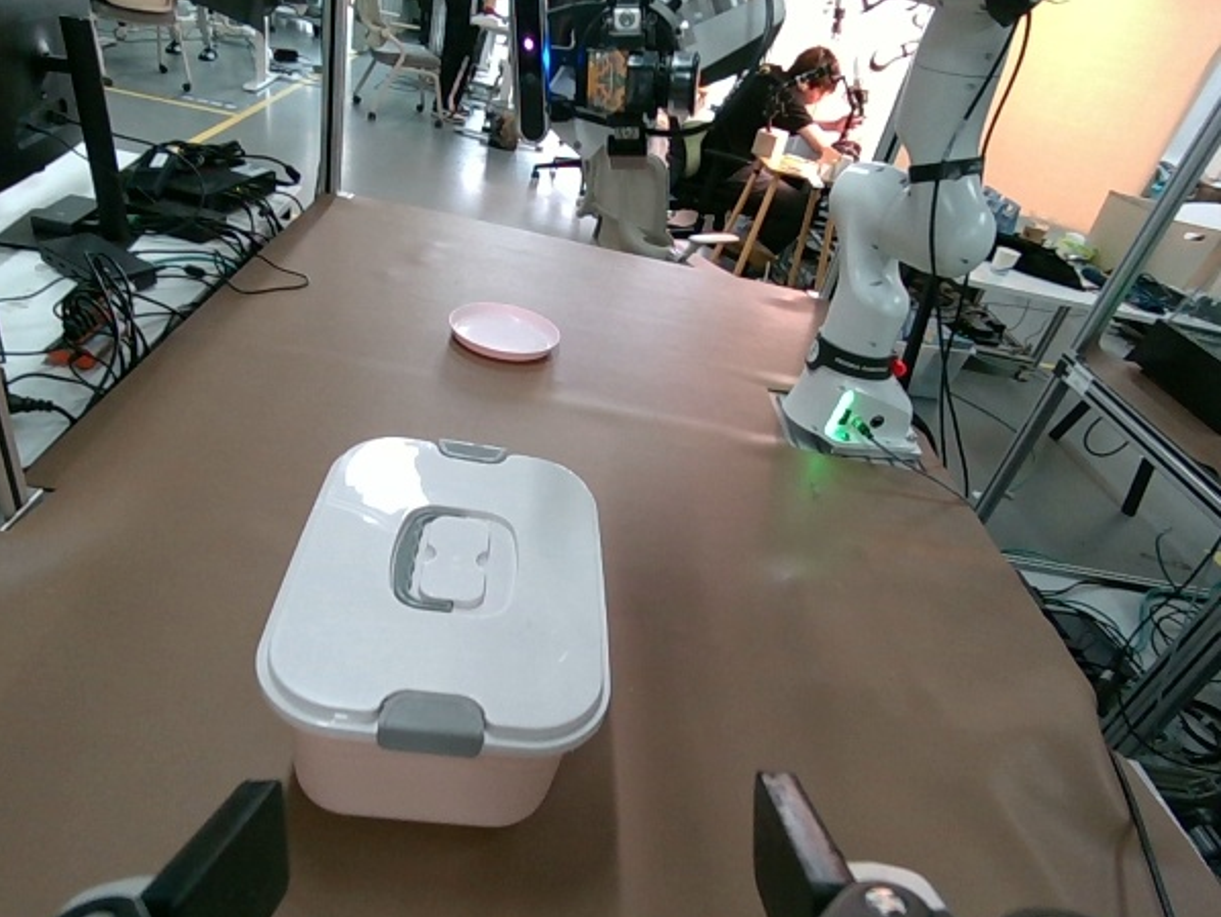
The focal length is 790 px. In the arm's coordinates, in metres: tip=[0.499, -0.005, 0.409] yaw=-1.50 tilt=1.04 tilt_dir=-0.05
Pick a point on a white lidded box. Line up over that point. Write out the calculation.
White lidded box: at (437, 615)
Spot straight below the gripper: below the picture
Gap right in the picture ≈ -0.036 m
Gap up in the picture ≈ 0.307 m
Picture right, in the arm's axes = (cos(yaw), sin(yaw)) = (cos(-1.50), sin(-1.50)) = (0.071, -0.997)
Picture up, in the arm's axes = (-sin(yaw), cos(yaw)) = (0.997, 0.071)
Move = gap right × picture right + gap up × picture up = -0.036 × (0.071, -0.997) + 0.307 × (0.997, 0.071) = (0.304, 0.058) m
Goal = tip + move = (0.499, -0.005) + (0.304, 0.058) = (0.803, 0.053) m
Distance to move = √(0.304² + 0.058²) = 0.309 m
Lined up before the move (within 0.02 m)? 0.309 ≥ 0.02, so no
